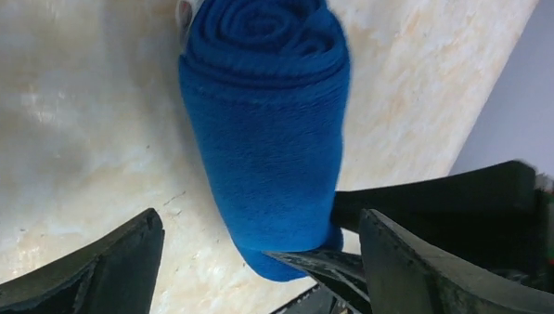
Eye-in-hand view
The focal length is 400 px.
(1) Where along the depth axis is the point at 280,242, counting from the camera? A rough figure will do.
Solution: ~189 mm
(2) Looking at this photo, what's the depth of the point at 283,25? A rough figure will do.
Solution: ~147 mm
(3) Camera distance of the point at 89,64? A rough figure will do.
Solution: ~132 mm
(4) From where this photo was taken, how far away is the point at 262,223? A rough figure will do.
Solution: ~179 mm
